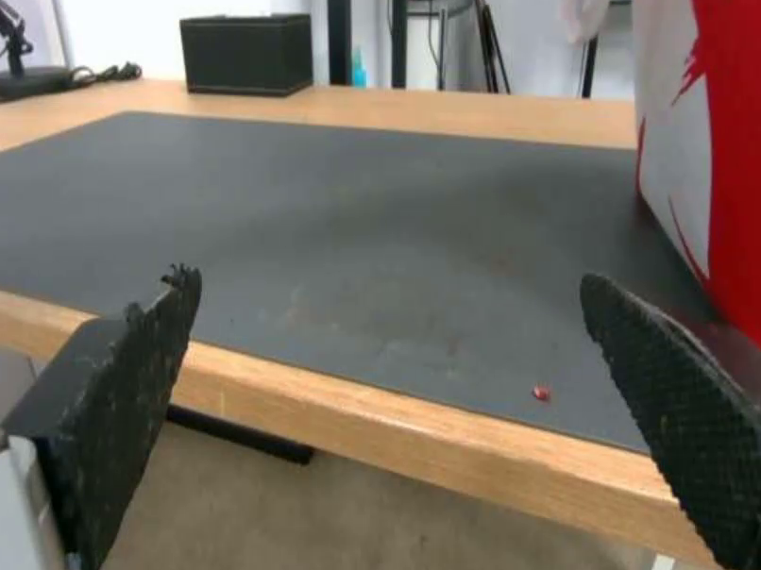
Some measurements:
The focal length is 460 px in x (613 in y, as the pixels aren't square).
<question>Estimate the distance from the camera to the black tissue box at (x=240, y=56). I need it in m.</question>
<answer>0.796 metres</answer>
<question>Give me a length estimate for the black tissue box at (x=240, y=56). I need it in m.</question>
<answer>0.226 metres</answer>
